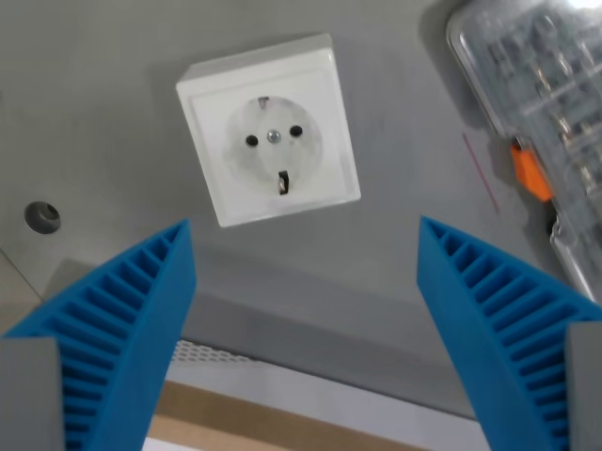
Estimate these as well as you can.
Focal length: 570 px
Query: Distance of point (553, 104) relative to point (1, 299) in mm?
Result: 294 millimetres
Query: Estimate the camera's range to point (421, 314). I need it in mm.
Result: 313 millimetres
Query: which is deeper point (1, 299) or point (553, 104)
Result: point (1, 299)
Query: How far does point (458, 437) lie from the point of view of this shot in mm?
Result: 323 millimetres
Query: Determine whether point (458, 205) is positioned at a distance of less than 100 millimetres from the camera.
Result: no
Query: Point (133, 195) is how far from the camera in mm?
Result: 286 millimetres
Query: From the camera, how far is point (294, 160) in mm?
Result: 242 millimetres
